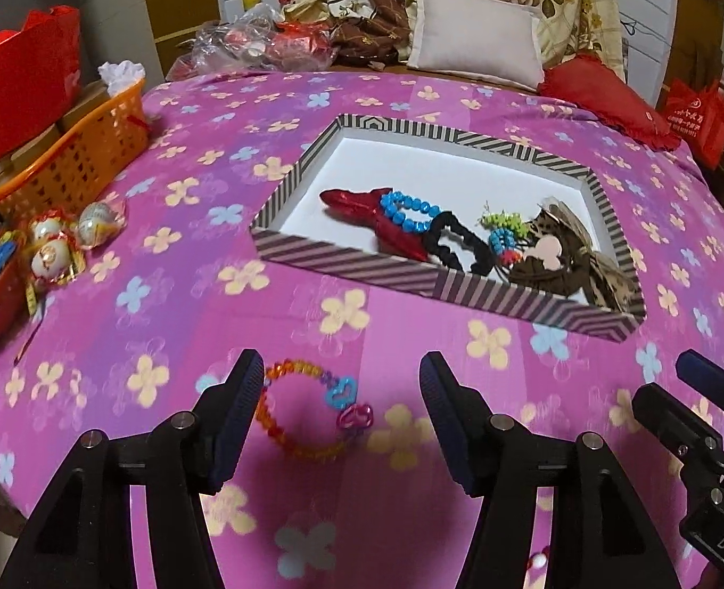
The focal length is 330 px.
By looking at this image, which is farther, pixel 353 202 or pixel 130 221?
pixel 130 221

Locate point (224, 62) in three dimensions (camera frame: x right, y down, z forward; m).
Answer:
(-0.329, -0.569, 0.608)

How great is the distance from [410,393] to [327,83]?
0.598 metres

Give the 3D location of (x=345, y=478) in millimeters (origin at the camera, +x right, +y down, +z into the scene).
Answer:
(-8, 106, 168)

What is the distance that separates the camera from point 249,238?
0.283m

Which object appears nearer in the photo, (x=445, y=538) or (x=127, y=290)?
(x=445, y=538)

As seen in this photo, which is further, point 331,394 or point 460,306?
point 460,306

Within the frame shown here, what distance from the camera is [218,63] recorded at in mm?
612

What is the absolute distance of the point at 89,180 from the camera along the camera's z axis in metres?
0.318

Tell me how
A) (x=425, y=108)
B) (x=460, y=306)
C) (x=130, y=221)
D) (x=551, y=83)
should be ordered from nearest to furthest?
(x=460, y=306), (x=130, y=221), (x=425, y=108), (x=551, y=83)

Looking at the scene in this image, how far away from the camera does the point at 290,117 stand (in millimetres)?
446

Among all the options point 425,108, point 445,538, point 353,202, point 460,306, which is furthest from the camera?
point 425,108

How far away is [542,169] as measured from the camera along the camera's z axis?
337 millimetres

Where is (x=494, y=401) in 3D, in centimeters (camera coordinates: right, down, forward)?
(8.7, 7.0, 19.5)

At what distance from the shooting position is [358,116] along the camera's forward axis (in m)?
0.360

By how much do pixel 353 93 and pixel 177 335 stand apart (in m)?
0.483

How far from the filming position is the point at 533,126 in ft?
1.476

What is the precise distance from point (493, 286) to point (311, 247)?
0.428 feet

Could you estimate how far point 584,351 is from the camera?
0.213 m

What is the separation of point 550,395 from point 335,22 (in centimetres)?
99.0

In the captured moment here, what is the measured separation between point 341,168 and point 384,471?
301 millimetres

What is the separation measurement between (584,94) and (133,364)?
3.206ft

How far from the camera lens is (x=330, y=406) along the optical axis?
19.4 centimetres
